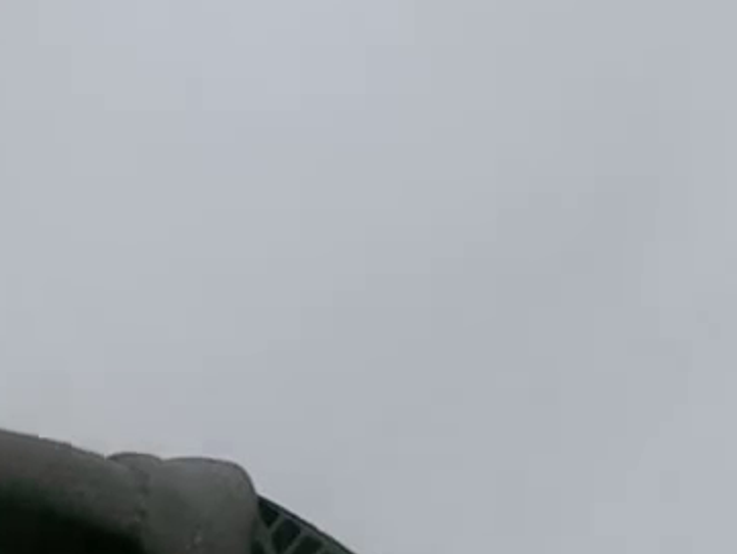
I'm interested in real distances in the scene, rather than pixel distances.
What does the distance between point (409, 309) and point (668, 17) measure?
0.190 m

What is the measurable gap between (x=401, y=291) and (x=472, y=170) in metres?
0.071

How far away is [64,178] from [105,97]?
0.154 ft

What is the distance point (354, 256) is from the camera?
48.1cm

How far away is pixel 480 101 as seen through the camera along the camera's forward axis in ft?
1.582

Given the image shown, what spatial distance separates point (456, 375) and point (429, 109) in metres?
0.138

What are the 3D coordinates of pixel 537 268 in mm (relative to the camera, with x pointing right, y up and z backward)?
(88, 4, -490)

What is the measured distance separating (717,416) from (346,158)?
236 mm

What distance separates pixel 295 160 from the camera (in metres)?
0.479

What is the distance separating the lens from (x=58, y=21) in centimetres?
46.1

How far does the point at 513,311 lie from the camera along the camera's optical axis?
488mm

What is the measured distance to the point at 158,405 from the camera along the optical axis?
1.580 feet

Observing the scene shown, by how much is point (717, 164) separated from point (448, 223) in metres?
0.135

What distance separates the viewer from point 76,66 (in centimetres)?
46.8

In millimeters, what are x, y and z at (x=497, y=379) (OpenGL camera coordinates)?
(67, -54, -488)

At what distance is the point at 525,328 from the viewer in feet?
1.598

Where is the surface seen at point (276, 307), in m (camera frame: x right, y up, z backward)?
(-0.048, -0.016, -0.482)

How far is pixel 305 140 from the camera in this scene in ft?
1.571
